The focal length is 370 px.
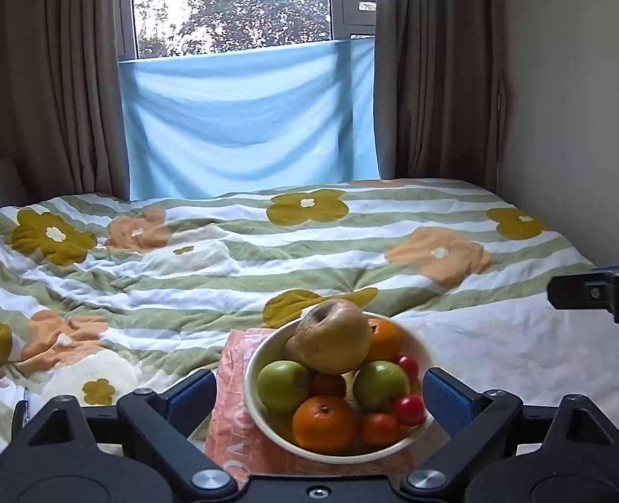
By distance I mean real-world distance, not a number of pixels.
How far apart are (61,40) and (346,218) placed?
4.369 ft

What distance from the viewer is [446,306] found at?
0.778 meters

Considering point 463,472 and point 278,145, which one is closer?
point 463,472

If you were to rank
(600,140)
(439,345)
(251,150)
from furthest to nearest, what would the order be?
(251,150), (600,140), (439,345)

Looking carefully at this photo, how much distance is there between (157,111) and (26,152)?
2.045 feet

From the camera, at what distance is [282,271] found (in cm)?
93.0

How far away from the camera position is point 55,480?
47 millimetres

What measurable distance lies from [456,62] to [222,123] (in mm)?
1042

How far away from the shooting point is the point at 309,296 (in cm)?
83.3

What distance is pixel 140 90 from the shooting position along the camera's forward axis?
1367mm

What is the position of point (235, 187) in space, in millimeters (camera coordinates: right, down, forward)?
(-336, -294, 1629)

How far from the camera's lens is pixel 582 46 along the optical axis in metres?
0.818

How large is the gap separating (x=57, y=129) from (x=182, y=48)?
24.58 inches

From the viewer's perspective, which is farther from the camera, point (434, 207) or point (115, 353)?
point (434, 207)

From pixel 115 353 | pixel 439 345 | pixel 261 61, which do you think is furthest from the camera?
pixel 261 61

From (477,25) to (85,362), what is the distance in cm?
177.5

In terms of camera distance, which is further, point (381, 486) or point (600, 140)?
point (600, 140)

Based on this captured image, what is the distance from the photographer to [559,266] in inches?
31.87

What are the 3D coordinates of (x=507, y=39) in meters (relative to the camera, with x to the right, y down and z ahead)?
(0.822, -0.932, 1.201)

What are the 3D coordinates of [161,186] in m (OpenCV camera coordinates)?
(-0.685, -0.313, 1.587)

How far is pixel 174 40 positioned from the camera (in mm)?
1317

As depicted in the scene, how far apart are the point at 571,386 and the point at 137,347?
2.624 ft

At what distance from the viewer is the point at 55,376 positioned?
23.68 inches
